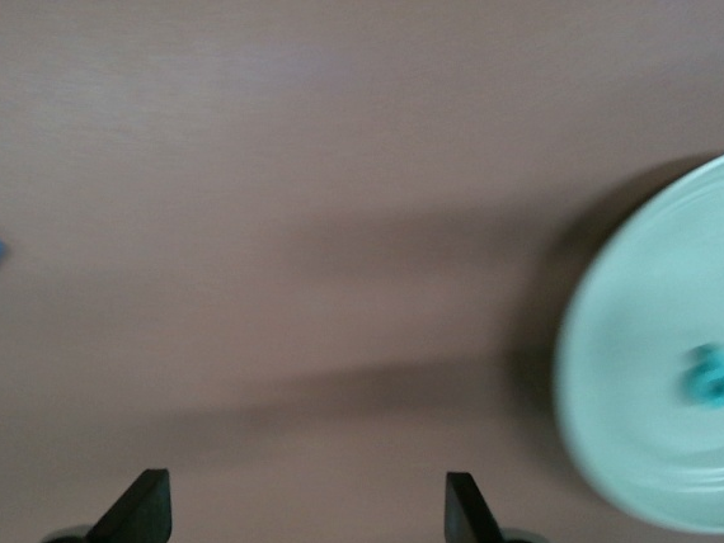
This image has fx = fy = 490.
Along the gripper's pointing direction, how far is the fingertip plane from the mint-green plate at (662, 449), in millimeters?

The remaining forward travel before the fingers are even with the mint-green plate at (662, 449) is 93 mm.

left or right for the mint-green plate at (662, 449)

To center on the mint-green plate at (662, 449), the arm must translate right.

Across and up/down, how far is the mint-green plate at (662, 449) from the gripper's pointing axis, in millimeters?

To center the mint-green plate at (662, 449) on the tool axis, the gripper moves 182 mm to the right and 28 mm down.

